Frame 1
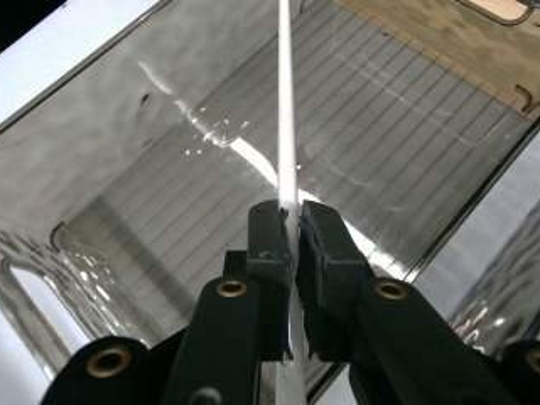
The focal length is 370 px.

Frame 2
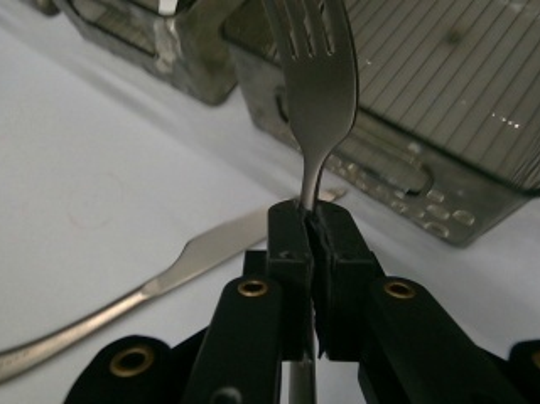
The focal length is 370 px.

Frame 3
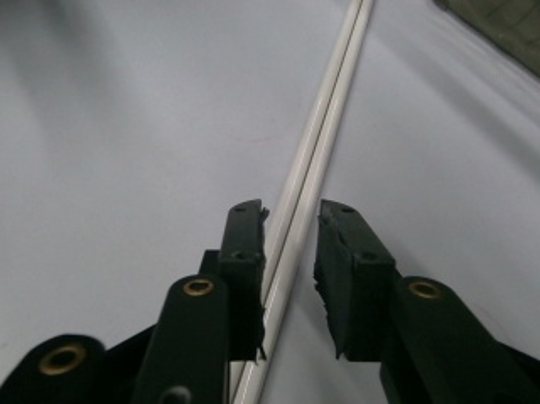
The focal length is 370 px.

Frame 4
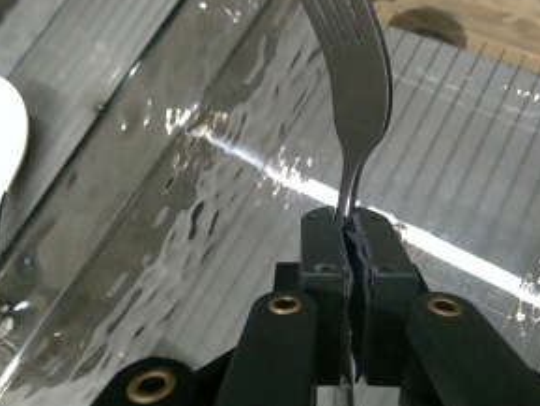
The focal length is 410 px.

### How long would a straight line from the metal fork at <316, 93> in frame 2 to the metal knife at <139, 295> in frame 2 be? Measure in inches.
Roughly 6.4 inches in a straight line.

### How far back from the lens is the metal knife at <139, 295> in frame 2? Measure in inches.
About 8.1 inches.

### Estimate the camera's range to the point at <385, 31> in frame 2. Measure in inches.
It's about 9.9 inches away.

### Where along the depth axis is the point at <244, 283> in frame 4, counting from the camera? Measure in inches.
I'd say 7.5 inches.

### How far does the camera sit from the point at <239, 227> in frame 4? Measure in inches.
I'd say 7.9 inches.

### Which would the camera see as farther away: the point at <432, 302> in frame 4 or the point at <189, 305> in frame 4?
The point at <189, 305> in frame 4, by depth.

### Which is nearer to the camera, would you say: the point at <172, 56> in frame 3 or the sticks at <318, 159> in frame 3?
The sticks at <318, 159> in frame 3 is closest.

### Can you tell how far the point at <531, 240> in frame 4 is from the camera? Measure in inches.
Close to 6.7 inches.

